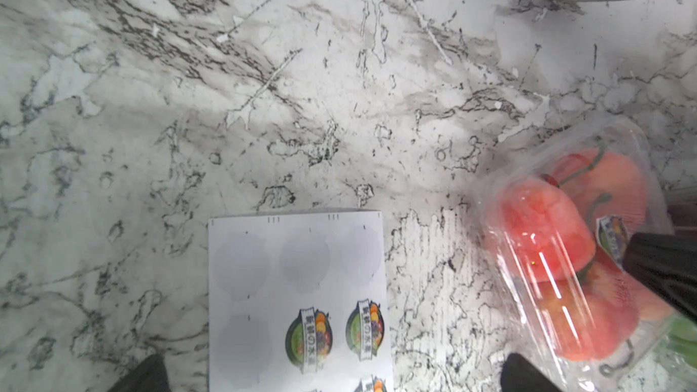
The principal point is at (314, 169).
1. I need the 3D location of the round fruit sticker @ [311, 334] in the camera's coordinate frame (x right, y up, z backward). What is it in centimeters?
-0.6, -5.8, -13.5
